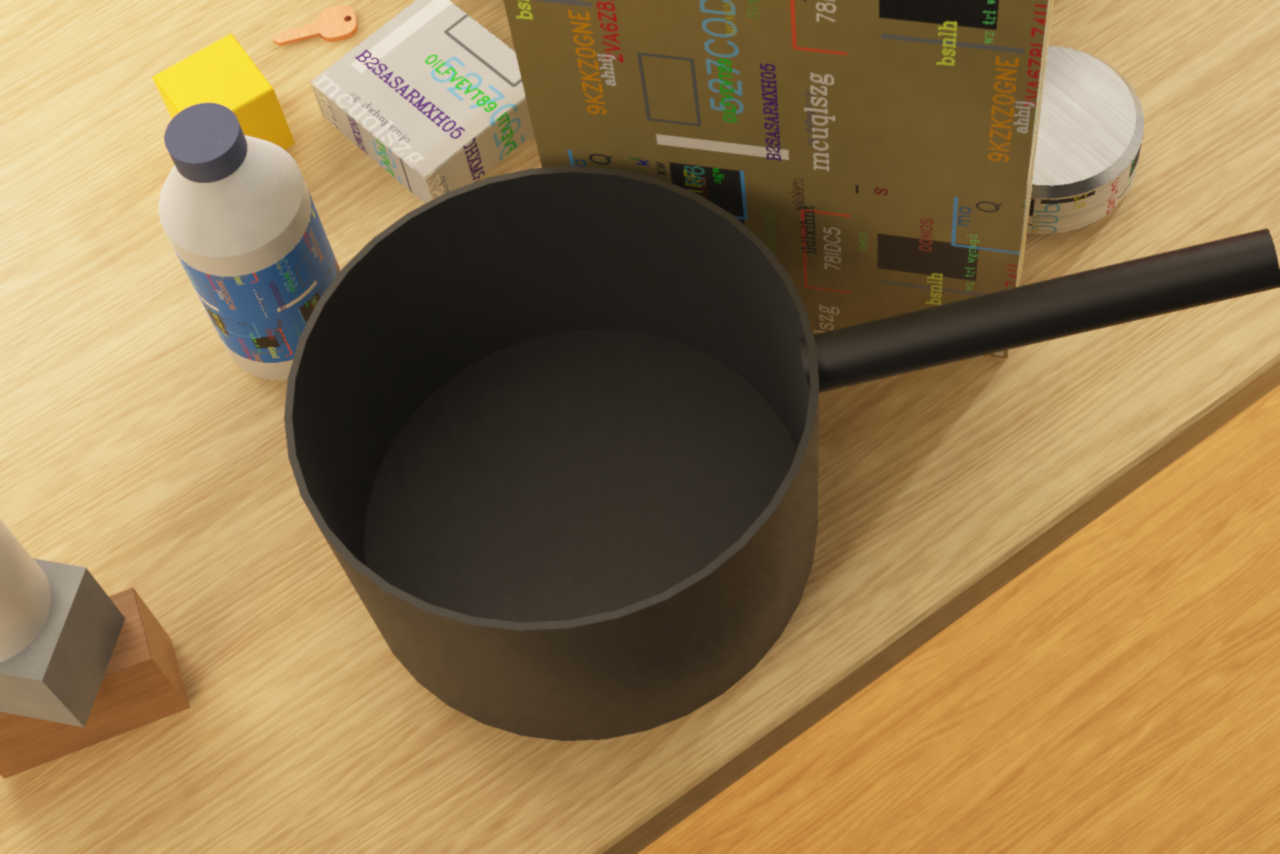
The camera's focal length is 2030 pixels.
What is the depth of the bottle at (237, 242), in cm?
83.8
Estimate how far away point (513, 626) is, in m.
0.70
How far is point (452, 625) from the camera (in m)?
0.71
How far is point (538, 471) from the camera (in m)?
0.86
